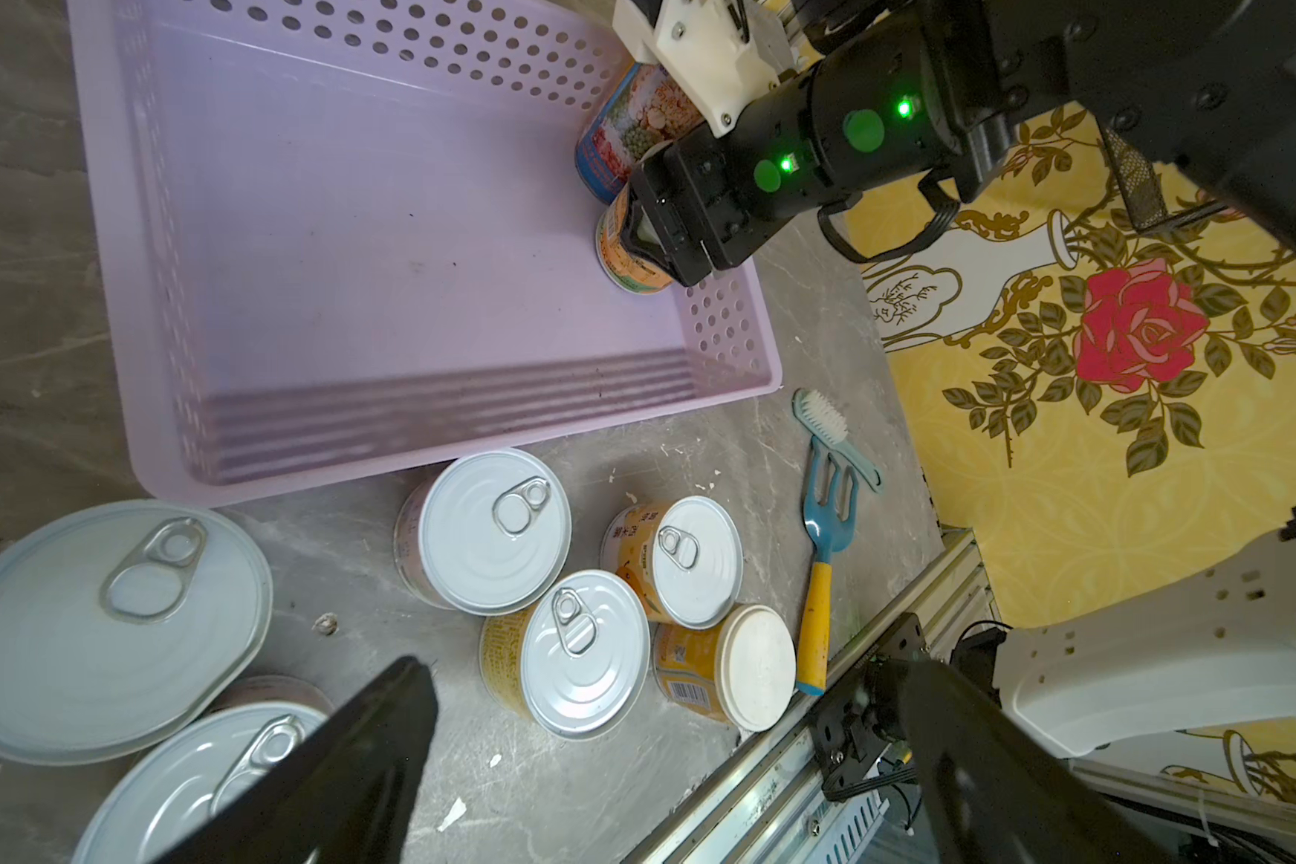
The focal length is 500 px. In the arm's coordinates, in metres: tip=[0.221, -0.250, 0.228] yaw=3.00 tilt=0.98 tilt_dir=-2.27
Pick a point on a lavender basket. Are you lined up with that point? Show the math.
Lavender basket: pixel (407, 404)
Where the gripper would land if it went straight down: (404, 619)
Offset right in the image ≈ -0.015 m
Offset up in the image ≈ 0.109 m
Image right, in the arm's axes = (cos(yaw), sin(yaw)) = (cos(3.00), sin(3.00)) = (-0.990, 0.141)
Image up, in the arm's axes = (-sin(yaw), cos(yaw)) = (-0.141, -0.990)
Move = offset right · image right + offset up · image up = -0.015 · (-0.990, 0.141) + 0.109 · (-0.141, -0.990) = (-0.001, -0.110) m
New position = tip + move = (0.221, -0.250) + (-0.001, -0.110) = (0.220, -0.360) m
Distance to move = √((-0.001)² + (-0.110)²) = 0.110 m
Lined up (within 0.02 m)? 0.110 ≥ 0.02, so no
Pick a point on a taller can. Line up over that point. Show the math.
Taller can: pixel (623, 127)
Where the gripper would land if it went straight down: (404, 619)
Offset right in the image ≈ 0.087 m
Offset up in the image ≈ 0.306 m
Image right, in the arm's axes = (cos(yaw), sin(yaw)) = (cos(3.00), sin(3.00)) = (-0.990, 0.141)
Image up, in the arm's axes = (-sin(yaw), cos(yaw)) = (-0.141, -0.990)
Move = offset right · image right + offset up · image up = 0.087 · (-0.990, 0.141) + 0.306 · (-0.141, -0.990) = (-0.129, -0.291) m
New position = tip + move = (0.221, -0.250) + (-0.129, -0.291) = (0.092, -0.541) m
Distance to move = √((-0.129)² + (-0.291)²) = 0.318 m
Lined up already (within 0.02 m)? 0.318 ≥ 0.02, so no
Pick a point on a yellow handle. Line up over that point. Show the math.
Yellow handle: pixel (820, 590)
Where the gripper would land if it went straight down: (404, 619)
Offset right in the image ≈ 0.338 m
Offset up in the image ≈ 0.008 m
Image right, in the arm's axes = (cos(yaw), sin(yaw)) = (cos(3.00), sin(3.00)) = (-0.990, 0.141)
Image up, in the arm's axes = (-sin(yaw), cos(yaw)) = (-0.141, -0.990)
Move = offset right · image right + offset up · image up = 0.338 · (-0.990, 0.141) + 0.008 · (-0.141, -0.990) = (-0.336, 0.040) m
New position = tip + move = (0.221, -0.250) + (-0.336, 0.040) = (-0.115, -0.210) m
Distance to move = √((-0.336)² + 0.040²) = 0.338 m
Lined up already (within 0.02 m)? 0.338 ≥ 0.02, so no
